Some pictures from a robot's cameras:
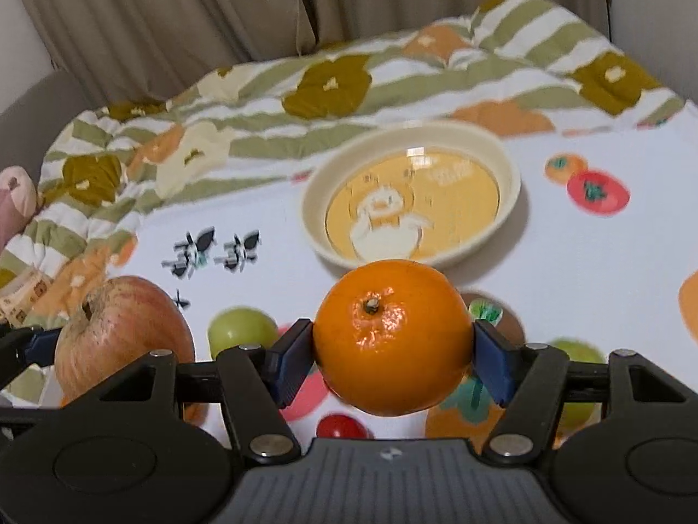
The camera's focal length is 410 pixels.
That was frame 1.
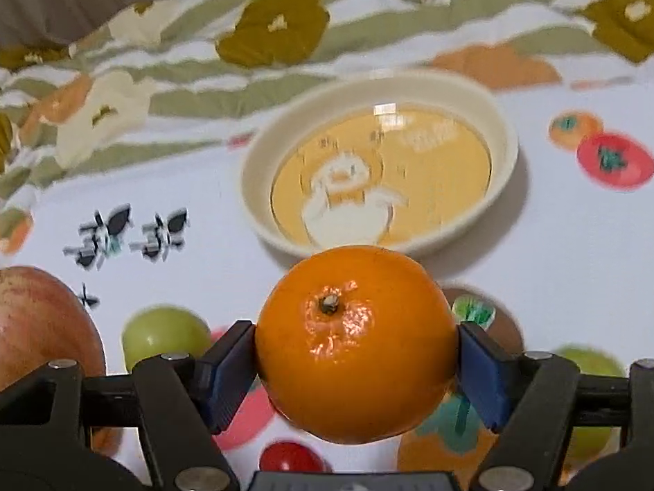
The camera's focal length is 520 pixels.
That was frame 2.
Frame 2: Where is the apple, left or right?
left
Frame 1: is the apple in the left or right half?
left
